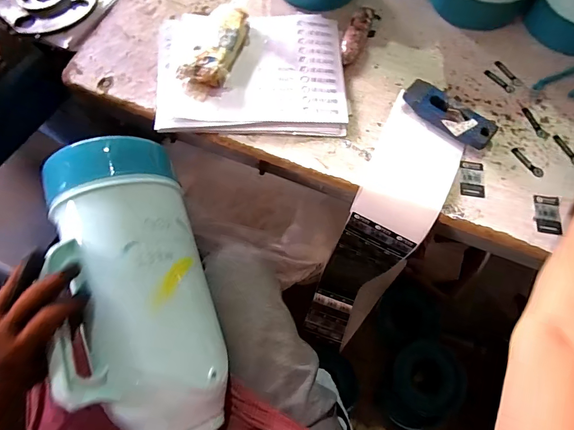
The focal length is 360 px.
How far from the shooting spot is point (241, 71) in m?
0.53

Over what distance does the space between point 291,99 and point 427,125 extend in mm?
200

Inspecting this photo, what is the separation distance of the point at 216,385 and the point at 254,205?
434 millimetres

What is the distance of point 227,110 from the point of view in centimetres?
50.1

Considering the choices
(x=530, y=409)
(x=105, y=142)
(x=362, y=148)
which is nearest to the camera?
(x=530, y=409)

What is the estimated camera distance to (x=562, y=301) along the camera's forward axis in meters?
0.31

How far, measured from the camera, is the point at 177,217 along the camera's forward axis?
1.451ft

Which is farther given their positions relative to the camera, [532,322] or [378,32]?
[378,32]

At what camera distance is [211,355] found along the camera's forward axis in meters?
0.39

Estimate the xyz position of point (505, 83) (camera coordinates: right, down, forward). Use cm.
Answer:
(33.9, -20.1, 55.8)

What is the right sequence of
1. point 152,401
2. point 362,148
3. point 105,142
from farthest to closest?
point 362,148
point 105,142
point 152,401

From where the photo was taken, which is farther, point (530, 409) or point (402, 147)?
point (402, 147)

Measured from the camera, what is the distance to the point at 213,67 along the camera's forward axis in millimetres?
500

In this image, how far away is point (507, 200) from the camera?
1.538ft

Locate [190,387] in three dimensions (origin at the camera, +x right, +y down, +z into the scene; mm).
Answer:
(-103, 186, 372)

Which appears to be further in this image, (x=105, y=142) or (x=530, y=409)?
(x=105, y=142)

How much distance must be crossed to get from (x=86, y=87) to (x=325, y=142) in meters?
0.35

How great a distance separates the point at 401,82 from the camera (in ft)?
1.83

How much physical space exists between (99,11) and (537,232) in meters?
0.72

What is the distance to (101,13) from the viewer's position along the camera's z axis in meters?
0.60

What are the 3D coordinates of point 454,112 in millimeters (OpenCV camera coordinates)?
(237, -143, 508)

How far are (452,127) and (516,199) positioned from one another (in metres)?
0.13

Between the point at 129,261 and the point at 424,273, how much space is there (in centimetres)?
84.0
